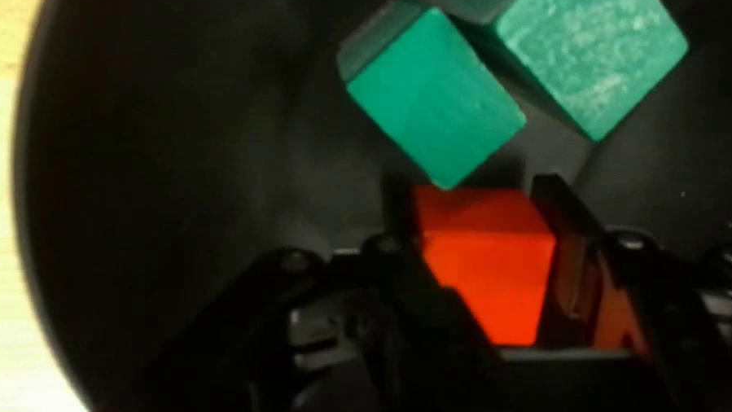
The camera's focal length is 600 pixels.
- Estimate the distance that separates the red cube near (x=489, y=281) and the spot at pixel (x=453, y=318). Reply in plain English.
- Best guess: 52 millimeters.
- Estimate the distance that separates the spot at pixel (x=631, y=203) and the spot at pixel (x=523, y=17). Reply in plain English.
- Best guess: 95 millimeters.
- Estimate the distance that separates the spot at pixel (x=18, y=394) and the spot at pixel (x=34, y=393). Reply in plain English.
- Best guess: 5 millimeters.
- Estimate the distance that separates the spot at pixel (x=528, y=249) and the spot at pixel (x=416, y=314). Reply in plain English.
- Best guess: 56 millimeters.
